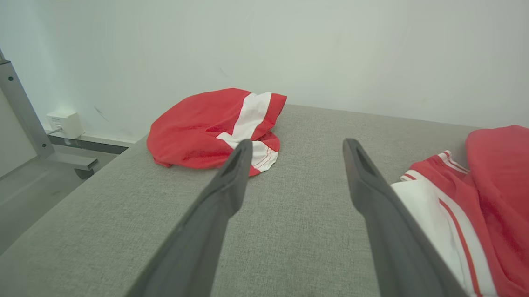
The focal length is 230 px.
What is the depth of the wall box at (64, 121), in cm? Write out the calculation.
Actual size: about 10.1 cm
Edges: (61, 112), (70, 138)
Apparent size = sqrt((70 - 61)^2 + (138 - 112)^2) = 28 px
Distance from the camera = focal length * actual size / apparent size = 230 * 10.1 / 28 = 83.0 cm
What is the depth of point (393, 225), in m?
0.067
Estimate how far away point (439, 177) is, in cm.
25.6
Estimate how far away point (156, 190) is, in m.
0.266
